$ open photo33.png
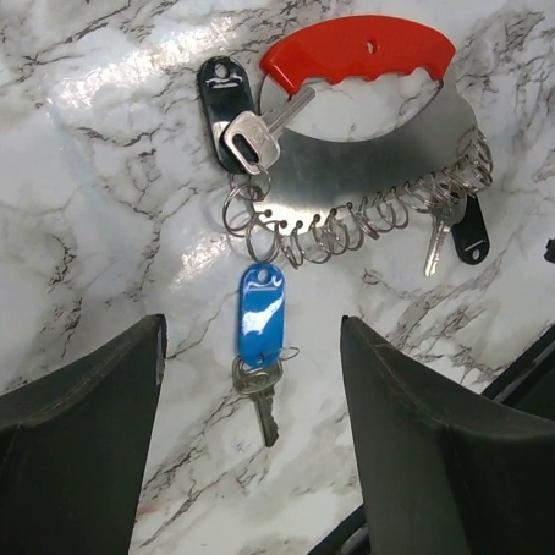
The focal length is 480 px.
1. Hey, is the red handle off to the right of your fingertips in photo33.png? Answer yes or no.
yes
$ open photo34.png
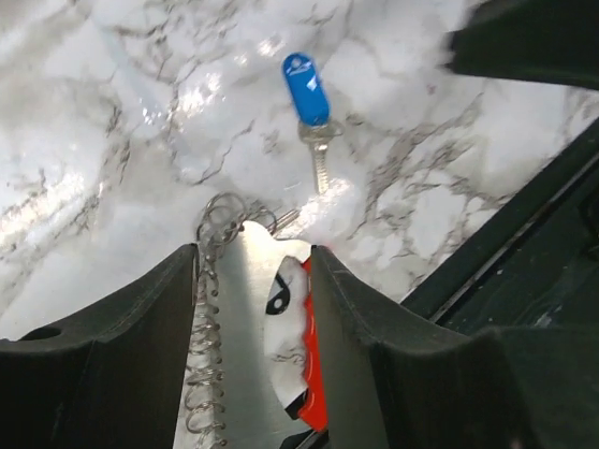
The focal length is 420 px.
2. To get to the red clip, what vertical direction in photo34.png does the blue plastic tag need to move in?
down
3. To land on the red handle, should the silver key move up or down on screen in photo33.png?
up
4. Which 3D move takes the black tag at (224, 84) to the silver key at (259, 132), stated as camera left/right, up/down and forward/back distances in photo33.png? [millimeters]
right by 14 / down by 18 / forward by 7
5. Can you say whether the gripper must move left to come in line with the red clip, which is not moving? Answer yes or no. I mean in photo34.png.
no
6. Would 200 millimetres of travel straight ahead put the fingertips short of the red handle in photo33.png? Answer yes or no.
no
